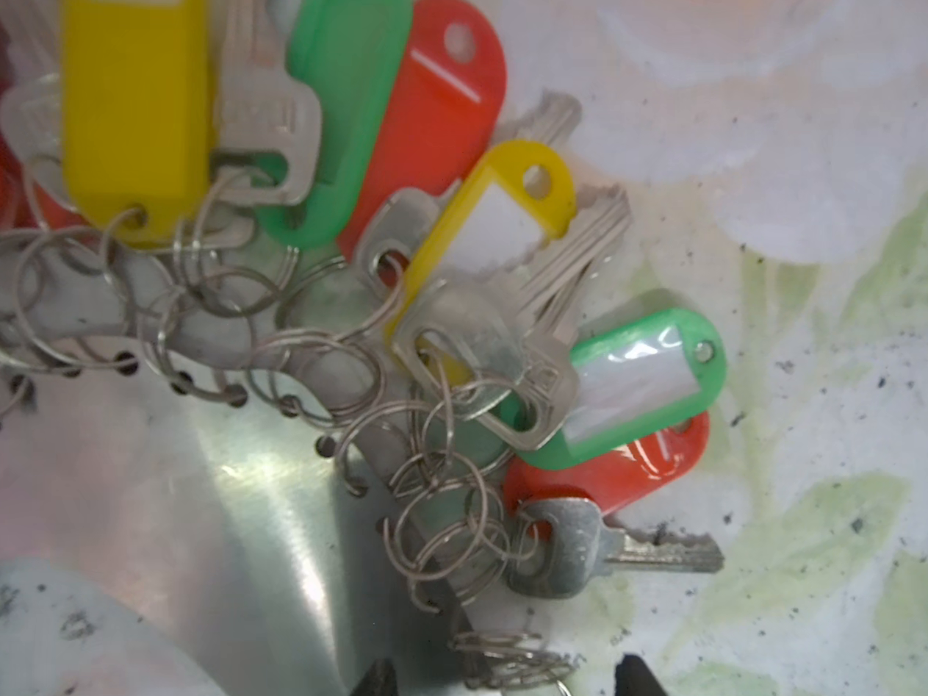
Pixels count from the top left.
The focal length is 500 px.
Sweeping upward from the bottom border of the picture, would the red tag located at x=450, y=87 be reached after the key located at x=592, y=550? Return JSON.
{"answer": "yes"}
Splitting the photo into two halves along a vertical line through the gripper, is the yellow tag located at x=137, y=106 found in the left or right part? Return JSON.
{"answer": "left"}
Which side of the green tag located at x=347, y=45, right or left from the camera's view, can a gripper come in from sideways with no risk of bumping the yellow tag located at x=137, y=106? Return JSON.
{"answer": "right"}
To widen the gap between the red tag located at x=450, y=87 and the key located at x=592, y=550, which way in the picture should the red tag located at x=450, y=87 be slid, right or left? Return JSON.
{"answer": "left"}
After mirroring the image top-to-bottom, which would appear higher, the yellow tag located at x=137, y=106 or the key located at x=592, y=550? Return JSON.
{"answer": "the key"}
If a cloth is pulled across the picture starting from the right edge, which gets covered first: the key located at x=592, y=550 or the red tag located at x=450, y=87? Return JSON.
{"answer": "the key"}
